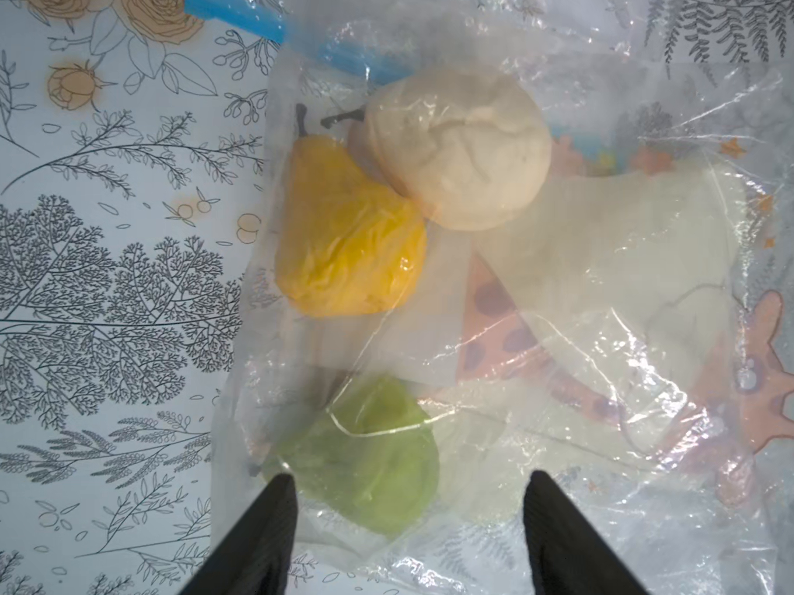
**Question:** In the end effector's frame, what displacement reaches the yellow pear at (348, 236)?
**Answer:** Left 0.024 m, then up 0.024 m, then forward 0.093 m.

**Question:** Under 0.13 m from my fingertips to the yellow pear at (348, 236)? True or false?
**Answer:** True.

